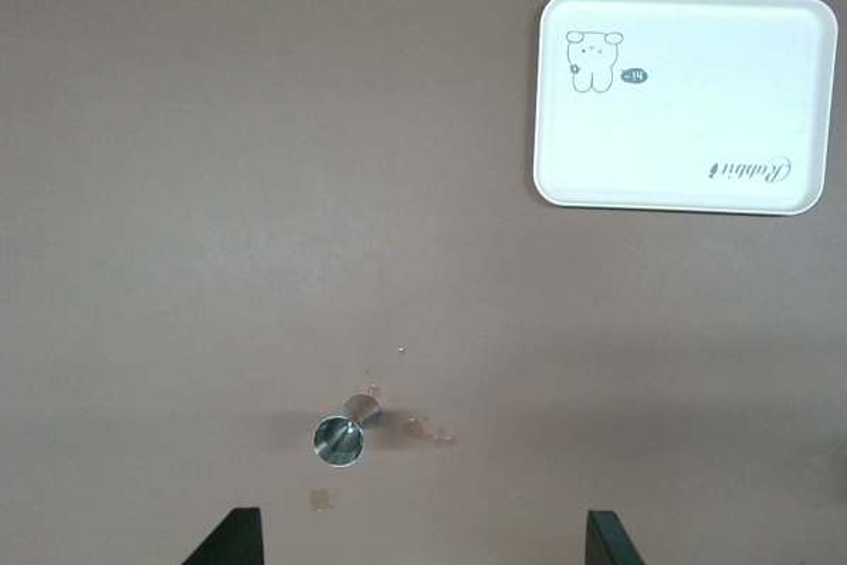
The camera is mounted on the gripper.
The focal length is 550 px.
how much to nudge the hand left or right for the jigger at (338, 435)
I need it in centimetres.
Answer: left: 10.3
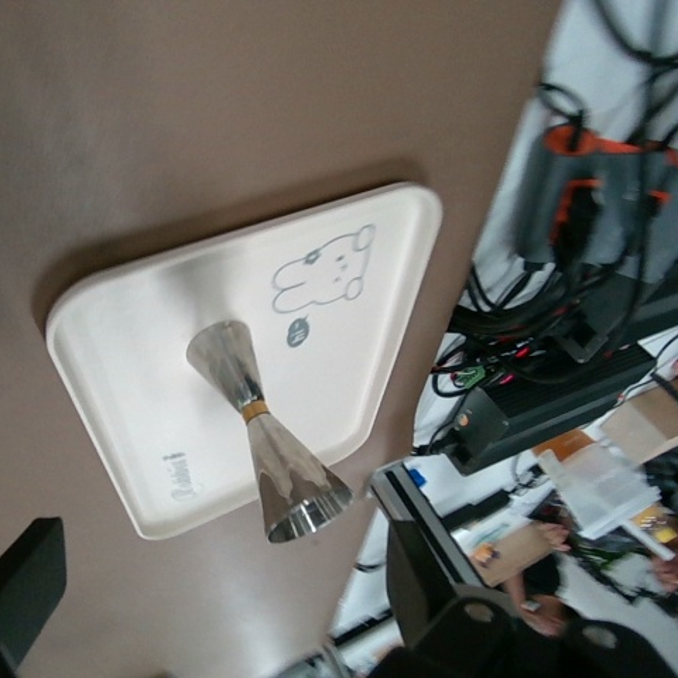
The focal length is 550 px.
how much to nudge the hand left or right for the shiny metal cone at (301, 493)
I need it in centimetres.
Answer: right: 2.8
